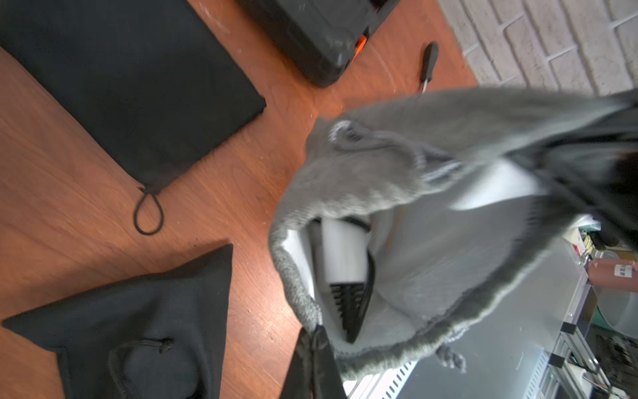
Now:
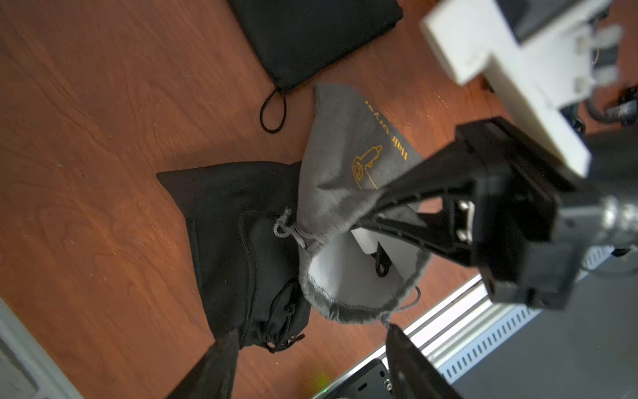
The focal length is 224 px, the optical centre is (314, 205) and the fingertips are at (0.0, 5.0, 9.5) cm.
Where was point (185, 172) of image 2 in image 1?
[40, 310]
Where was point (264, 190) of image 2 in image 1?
[145, 311]
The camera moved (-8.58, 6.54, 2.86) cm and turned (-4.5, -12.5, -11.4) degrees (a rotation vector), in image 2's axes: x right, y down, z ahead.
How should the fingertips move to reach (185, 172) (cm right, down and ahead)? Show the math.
Same point in image 1: (40, 310)
Lens distortion: small, but non-square pixels can throw off triangulation
Estimated depth ≈ 26.2 cm
Right of the camera ≈ -15.0 cm
Down from the camera ≈ -3.7 cm
Offset = (right, down, depth) - fingertips = (-15.0, -3.7, 26.2) - (0.0, 5.0, 9.5) = (-15.0, -8.7, 16.7) cm
If I closed now, would that point be between the fingertips? no
